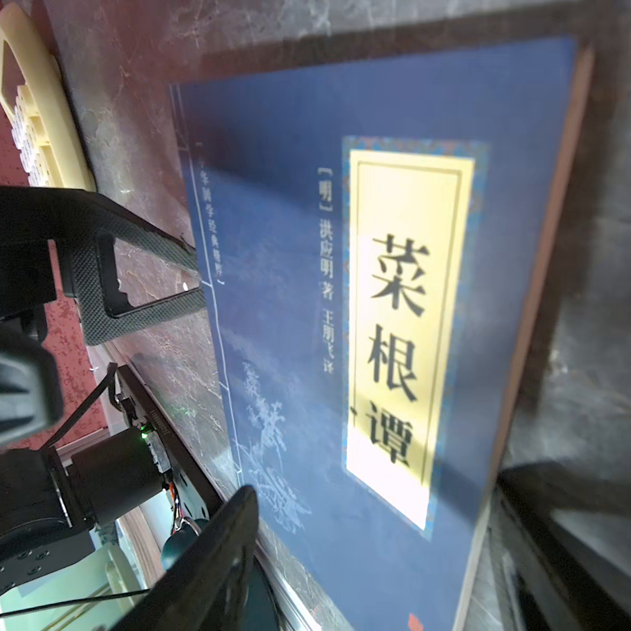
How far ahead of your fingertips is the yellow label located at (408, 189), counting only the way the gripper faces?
about 0.6 inches
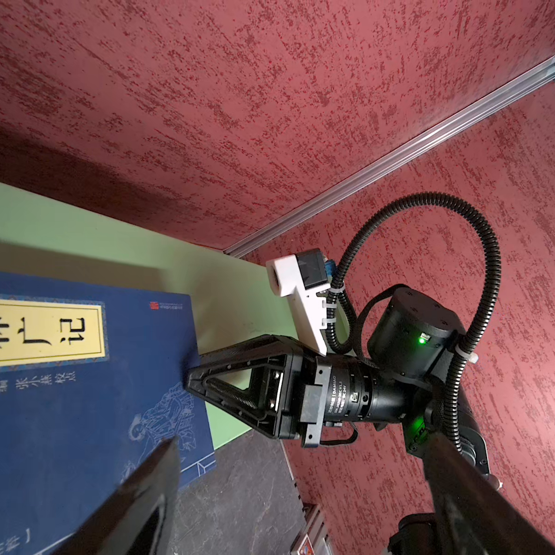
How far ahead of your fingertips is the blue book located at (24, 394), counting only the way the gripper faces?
about 1.8 inches
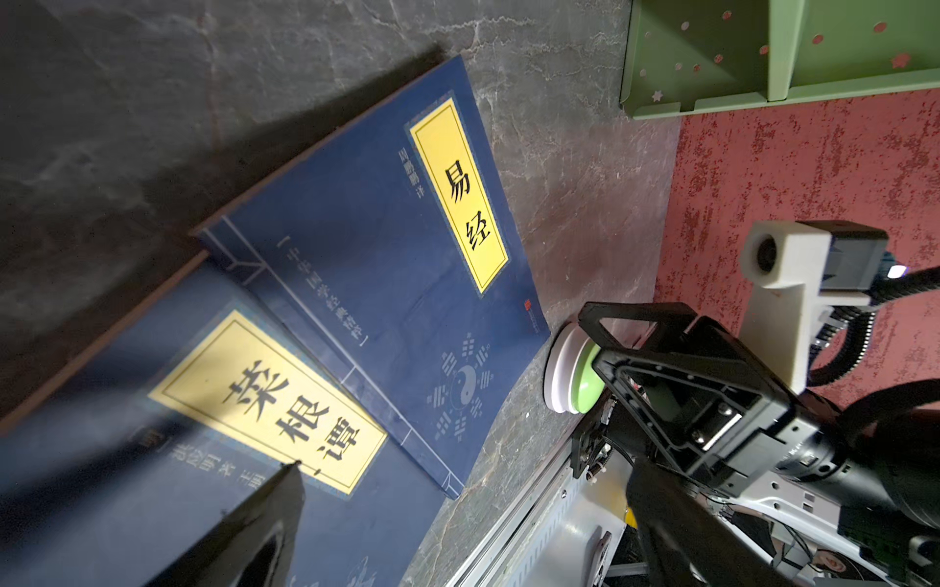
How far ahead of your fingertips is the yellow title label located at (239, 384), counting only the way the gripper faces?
about 0.9 inches
